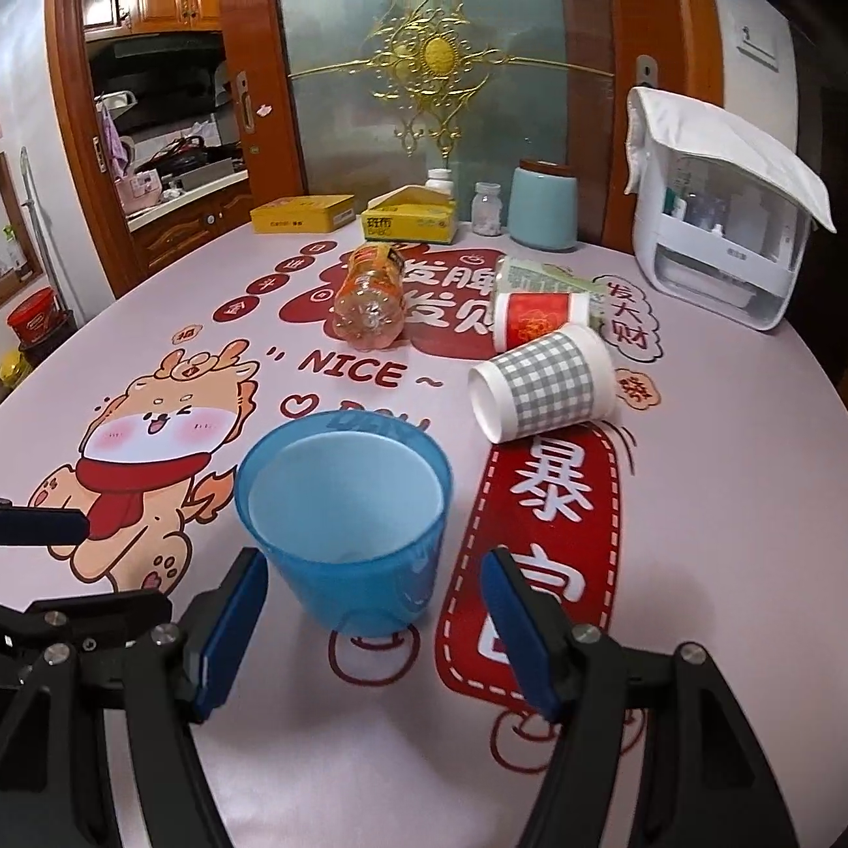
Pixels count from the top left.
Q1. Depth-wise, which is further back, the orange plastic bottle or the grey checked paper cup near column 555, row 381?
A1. The orange plastic bottle

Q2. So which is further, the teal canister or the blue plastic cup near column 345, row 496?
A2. The teal canister

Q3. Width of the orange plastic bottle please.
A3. 5.4 centimetres

